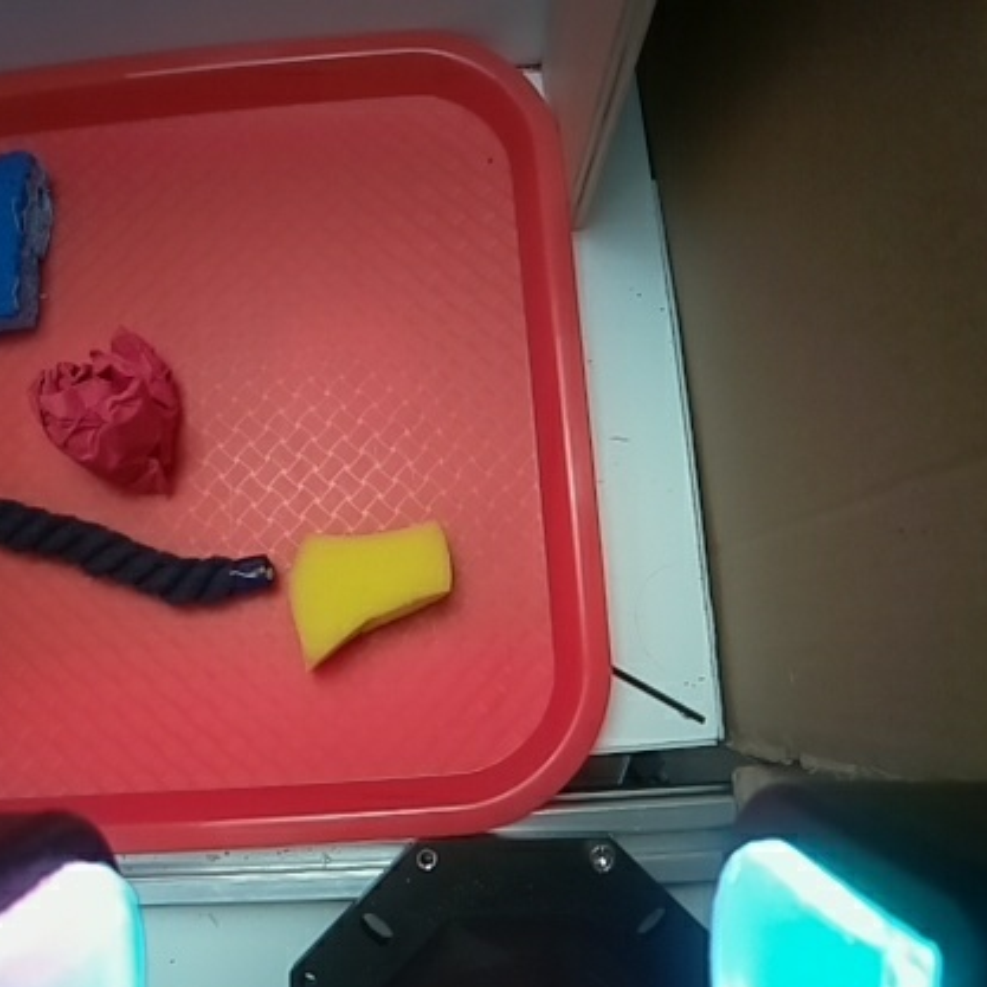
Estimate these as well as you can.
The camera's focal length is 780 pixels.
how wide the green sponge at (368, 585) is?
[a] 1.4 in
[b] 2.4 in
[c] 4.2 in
[a]
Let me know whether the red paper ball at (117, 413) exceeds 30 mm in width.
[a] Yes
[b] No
[a]
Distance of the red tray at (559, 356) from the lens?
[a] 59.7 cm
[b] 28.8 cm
[b]
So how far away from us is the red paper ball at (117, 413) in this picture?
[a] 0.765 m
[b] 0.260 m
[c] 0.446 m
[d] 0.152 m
[b]
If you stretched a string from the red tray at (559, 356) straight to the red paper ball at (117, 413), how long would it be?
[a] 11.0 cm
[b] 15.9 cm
[b]
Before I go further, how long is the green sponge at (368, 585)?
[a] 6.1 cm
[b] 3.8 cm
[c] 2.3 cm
[a]
